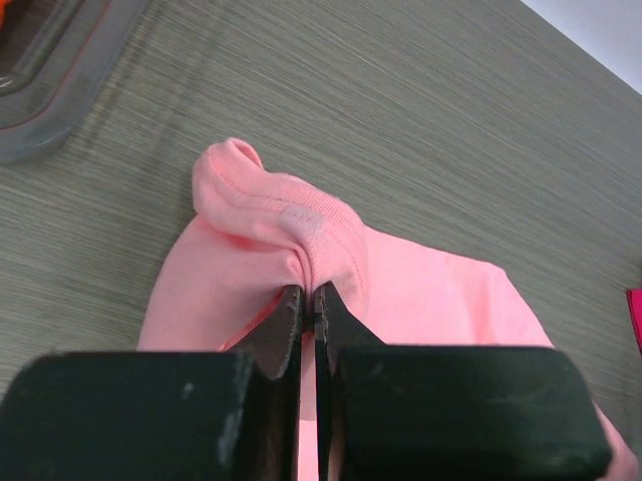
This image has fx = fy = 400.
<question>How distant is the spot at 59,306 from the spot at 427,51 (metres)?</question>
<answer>~0.378 metres</answer>
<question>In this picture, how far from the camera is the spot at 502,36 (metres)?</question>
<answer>~0.444 metres</answer>
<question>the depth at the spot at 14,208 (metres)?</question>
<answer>~0.220 metres</answer>
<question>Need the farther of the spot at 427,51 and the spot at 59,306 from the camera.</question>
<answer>The spot at 427,51</answer>
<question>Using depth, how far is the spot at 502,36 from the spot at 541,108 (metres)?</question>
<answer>~0.094 metres</answer>
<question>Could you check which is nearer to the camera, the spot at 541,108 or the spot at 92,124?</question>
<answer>The spot at 92,124</answer>
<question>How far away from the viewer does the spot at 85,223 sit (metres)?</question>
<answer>~0.233 metres</answer>
